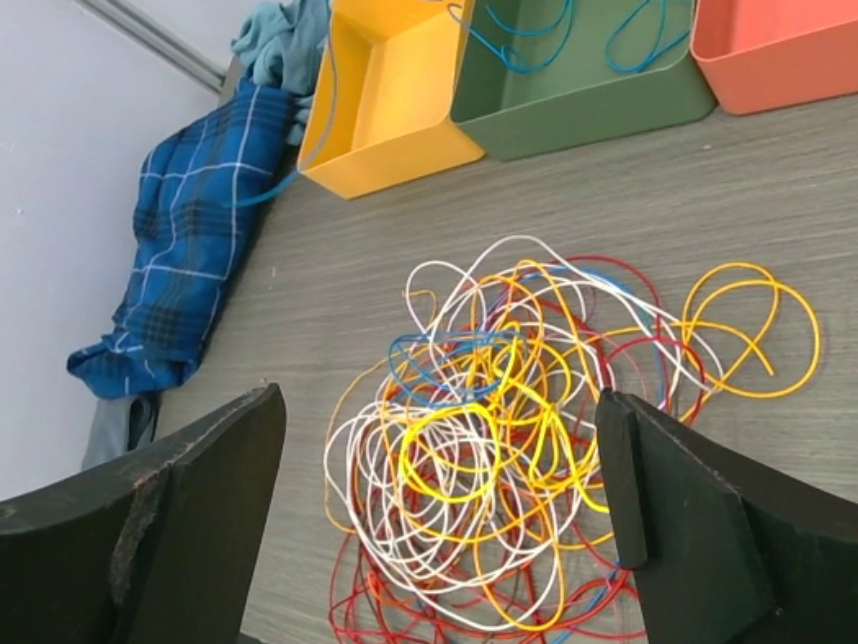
1. The orange bin located at (803, 46) should sit in the middle of the final image. Trimming is not allowed, only adding canvas: which side, left or right?
Right.
2. To centre the green tray located at (567, 103) in the photo, should the camera be panned right or left?
Right.
